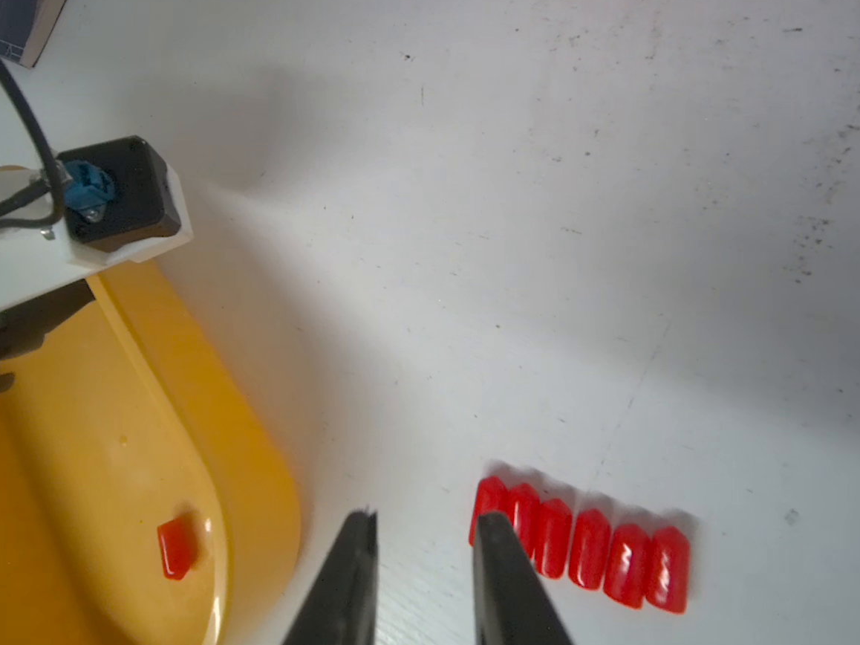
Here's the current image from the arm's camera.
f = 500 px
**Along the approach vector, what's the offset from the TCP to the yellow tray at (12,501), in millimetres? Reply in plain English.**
Roughly 118 mm.

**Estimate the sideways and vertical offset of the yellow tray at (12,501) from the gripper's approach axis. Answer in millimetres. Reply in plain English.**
Go 213 mm left and 138 mm down.

